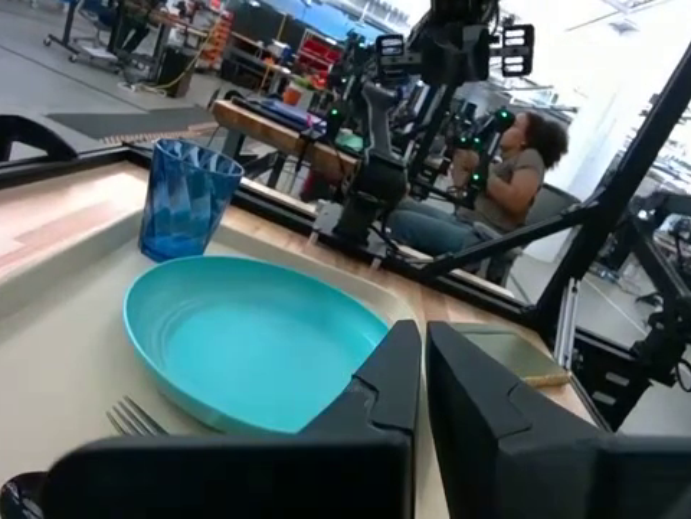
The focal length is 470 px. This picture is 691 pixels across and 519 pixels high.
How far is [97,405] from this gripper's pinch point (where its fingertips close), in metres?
0.271

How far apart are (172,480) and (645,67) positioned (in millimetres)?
4976

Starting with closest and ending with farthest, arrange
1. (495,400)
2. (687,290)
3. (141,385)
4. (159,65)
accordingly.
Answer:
(495,400)
(141,385)
(687,290)
(159,65)

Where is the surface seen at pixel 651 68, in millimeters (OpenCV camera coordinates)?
(2692, -1683, 3840)

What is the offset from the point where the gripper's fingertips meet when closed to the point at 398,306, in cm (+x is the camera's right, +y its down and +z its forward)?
(4.8, 4.0, 49.0)

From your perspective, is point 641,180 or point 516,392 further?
point 641,180

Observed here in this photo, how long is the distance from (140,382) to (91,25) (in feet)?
18.971

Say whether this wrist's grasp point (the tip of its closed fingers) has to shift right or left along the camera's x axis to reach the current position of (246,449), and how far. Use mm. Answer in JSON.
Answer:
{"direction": "left", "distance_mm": 28}

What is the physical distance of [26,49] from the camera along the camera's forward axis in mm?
4286

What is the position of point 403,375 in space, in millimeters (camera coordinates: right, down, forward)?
(10, 19, 75)

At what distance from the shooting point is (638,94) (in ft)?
12.869

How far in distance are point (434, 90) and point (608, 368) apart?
555 mm

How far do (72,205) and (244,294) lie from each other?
22.4 centimetres

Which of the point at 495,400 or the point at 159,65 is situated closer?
the point at 495,400

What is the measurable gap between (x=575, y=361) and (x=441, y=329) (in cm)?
78.1

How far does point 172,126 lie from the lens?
13.698 ft

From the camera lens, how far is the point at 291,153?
5.478 ft

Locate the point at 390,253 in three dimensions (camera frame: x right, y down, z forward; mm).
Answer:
(75, -10, 751)

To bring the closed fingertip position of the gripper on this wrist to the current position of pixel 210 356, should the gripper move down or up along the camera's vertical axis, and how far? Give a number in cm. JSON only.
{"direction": "down", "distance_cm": 5.7}

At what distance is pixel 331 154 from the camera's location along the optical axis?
1655 millimetres

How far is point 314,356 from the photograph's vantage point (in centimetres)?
43.5

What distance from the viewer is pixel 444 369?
81 millimetres

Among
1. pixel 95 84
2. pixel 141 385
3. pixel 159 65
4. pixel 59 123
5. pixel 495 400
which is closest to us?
pixel 495 400

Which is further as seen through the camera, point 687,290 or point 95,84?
point 95,84

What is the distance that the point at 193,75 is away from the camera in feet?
16.310

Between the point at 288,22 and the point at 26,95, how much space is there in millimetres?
2358

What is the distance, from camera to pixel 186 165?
44.4 centimetres
